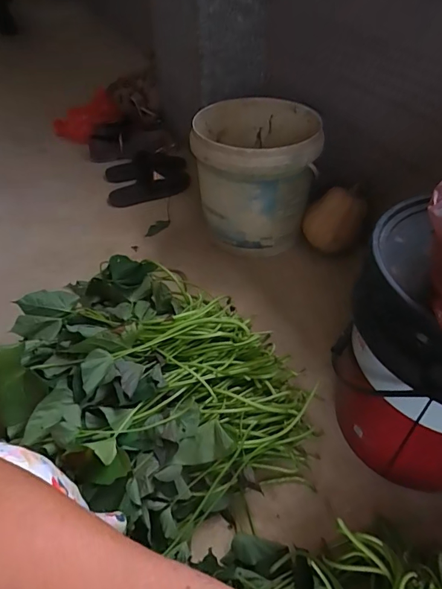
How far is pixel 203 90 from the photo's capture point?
138.2 centimetres

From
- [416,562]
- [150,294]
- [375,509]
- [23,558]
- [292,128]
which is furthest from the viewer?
[292,128]

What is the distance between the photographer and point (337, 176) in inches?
44.61

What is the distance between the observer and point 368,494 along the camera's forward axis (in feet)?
2.281

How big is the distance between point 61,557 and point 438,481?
2.258ft

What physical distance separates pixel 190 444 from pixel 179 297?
0.444 meters

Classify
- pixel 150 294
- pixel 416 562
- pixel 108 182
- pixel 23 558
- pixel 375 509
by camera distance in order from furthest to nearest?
pixel 108 182 → pixel 150 294 → pixel 375 509 → pixel 416 562 → pixel 23 558

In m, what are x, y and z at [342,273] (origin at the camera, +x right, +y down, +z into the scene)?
(0.286, -0.049, 1.002)

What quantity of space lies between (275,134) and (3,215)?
2.759ft

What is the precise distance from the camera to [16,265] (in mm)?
1056

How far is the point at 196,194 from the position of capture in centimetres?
133.4

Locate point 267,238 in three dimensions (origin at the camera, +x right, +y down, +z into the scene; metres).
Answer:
(0.117, -0.139, 1.062)

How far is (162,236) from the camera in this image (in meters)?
1.202

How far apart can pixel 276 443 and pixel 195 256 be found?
568 mm

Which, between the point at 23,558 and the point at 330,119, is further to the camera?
the point at 330,119

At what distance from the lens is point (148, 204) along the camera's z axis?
4.295 feet

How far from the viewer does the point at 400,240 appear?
57.3 cm

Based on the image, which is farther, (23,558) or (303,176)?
(303,176)

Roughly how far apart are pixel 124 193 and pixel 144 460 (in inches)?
36.53

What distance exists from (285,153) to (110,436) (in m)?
0.655

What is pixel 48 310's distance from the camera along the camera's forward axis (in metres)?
0.801

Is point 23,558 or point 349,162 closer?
point 23,558

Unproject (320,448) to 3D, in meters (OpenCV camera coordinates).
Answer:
(0.175, 0.272, 0.753)
